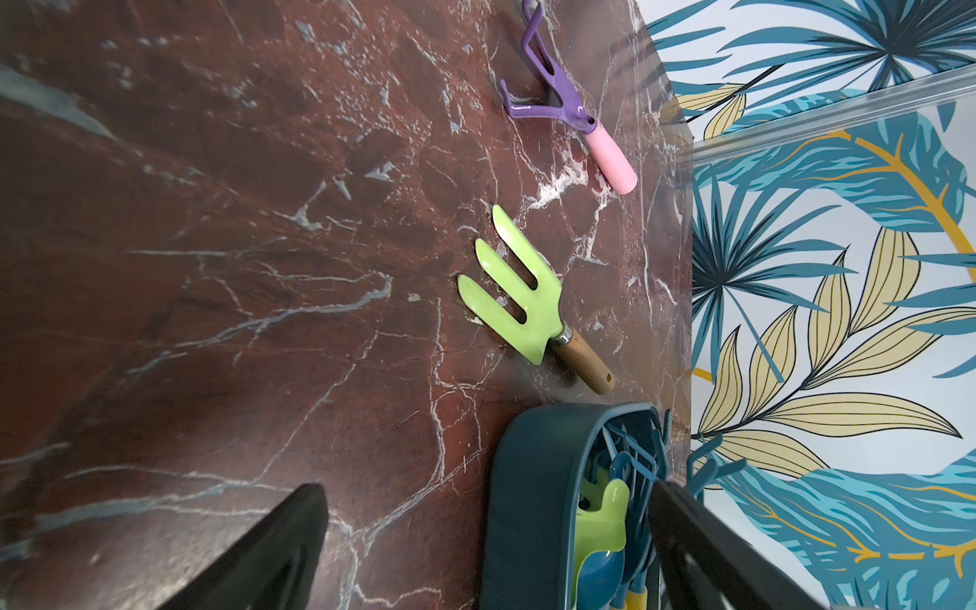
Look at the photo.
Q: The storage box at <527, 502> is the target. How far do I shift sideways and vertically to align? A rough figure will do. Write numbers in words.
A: Right one inch and down three inches
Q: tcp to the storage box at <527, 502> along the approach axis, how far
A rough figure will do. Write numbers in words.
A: Two inches
